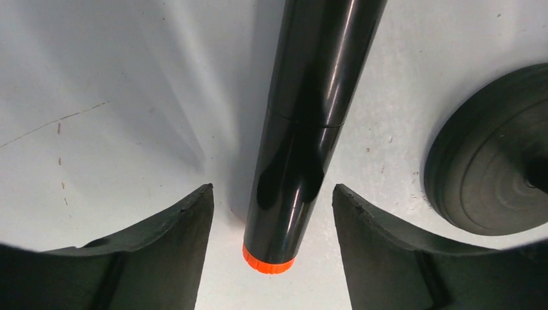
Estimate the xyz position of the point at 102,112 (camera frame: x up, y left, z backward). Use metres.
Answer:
(0.021, 0.086, -0.136)

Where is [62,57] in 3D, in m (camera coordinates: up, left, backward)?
(0.044, 0.096, -0.123)

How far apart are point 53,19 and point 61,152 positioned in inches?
2.56

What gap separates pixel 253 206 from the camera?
0.469ft

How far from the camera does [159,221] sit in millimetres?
93

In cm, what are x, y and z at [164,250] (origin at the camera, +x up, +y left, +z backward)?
(-2.8, 3.3, -8.2)

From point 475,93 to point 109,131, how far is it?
194 mm

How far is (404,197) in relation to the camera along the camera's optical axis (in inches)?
7.06

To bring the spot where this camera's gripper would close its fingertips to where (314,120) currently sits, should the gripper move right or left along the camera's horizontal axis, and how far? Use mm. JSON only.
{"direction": "right", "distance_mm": 17}

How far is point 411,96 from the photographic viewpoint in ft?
0.48

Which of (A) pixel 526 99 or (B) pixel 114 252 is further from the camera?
(A) pixel 526 99

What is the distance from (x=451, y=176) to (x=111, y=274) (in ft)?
0.55

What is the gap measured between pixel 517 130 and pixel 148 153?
19.6 cm

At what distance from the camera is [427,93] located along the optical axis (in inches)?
5.78

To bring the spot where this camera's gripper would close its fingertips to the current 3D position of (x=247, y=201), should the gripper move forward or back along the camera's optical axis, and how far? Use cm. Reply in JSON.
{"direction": "forward", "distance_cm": 2.0}

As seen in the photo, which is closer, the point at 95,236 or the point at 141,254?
the point at 141,254

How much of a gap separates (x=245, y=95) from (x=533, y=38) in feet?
0.48

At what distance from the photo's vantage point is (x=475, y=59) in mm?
141

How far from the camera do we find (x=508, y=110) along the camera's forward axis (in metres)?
0.14

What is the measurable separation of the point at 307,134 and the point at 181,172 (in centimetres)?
7.8

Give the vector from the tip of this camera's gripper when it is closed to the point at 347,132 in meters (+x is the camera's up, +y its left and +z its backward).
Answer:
(0.032, -0.041, -0.004)

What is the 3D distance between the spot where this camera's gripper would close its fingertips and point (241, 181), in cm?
2.3

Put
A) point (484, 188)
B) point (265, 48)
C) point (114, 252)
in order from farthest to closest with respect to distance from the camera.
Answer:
point (484, 188) > point (265, 48) > point (114, 252)

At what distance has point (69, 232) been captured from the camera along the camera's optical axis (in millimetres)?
168

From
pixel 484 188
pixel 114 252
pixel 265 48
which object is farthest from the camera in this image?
pixel 484 188

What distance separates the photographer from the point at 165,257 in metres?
0.08
